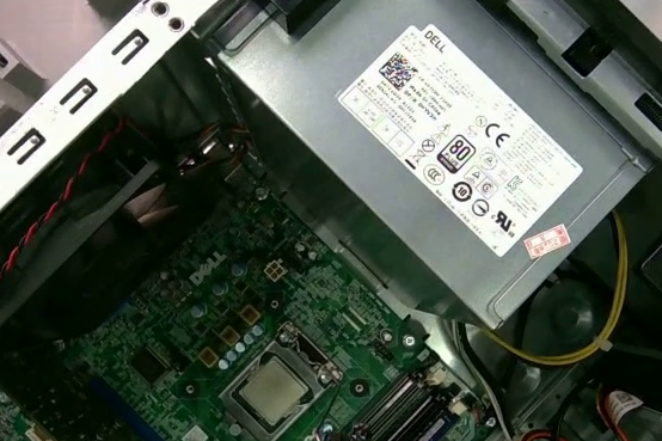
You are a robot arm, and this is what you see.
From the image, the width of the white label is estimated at 0.04 m.
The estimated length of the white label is 0.08 m.
